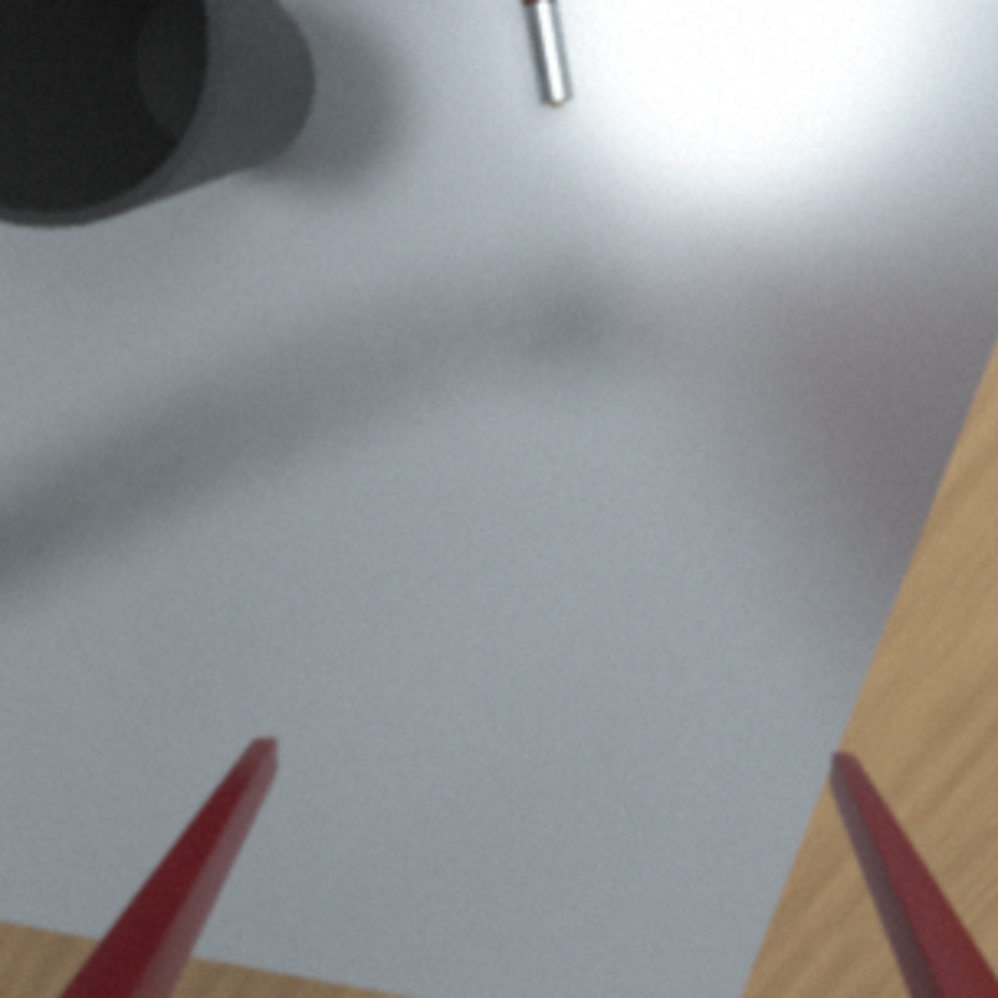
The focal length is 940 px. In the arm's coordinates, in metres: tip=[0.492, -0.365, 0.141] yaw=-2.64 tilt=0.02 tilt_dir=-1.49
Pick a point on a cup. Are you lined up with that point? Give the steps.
Cup: pixel (41, 21)
Spot straight below the gripper: (564, 467)
Error right in the image: about -0.131 m
Error up in the image: about 0.123 m
Image right, in the arm's axes = (cos(yaw), sin(yaw)) = (cos(-2.64), sin(-2.64)) = (-0.877, -0.481)
Image up, in the arm's axes = (-sin(yaw), cos(yaw)) = (0.481, -0.877)
Move = error right * image right + error up * image up = -0.131 * (-0.877, -0.481) + 0.123 * (0.481, -0.877) = (0.174, -0.045) m
New position = tip + move = (0.492, -0.365) + (0.174, -0.045) = (0.666, -0.410) m
Distance to move = sqrt(0.174^2 + (-0.045)^2) = 0.180 m
Lined up (within 0.02 m)? 0.180 >= 0.02, so no
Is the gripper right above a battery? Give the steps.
Battery: pixel (543, 18)
Spot straight below the gripper: (564, 467)
Error right in the image: about -0.011 m
Error up in the image: about 0.135 m
Image right, in the arm's axes = (cos(yaw), sin(yaw)) = (cos(-2.64), sin(-2.64)) = (-0.877, -0.481)
Image up, in the arm's axes = (-sin(yaw), cos(yaw)) = (0.481, -0.877)
Move = error right * image right + error up * image up = -0.011 * (-0.877, -0.481) + 0.135 * (0.481, -0.877) = (0.075, -0.113) m
New position = tip + move = (0.492, -0.365) + (0.075, -0.113) = (0.567, -0.478) m
Distance to move = sqrt(0.075^2 + (-0.113)^2) = 0.136 m
Lined up (within 0.02 m)? 0.136 >= 0.02, so no
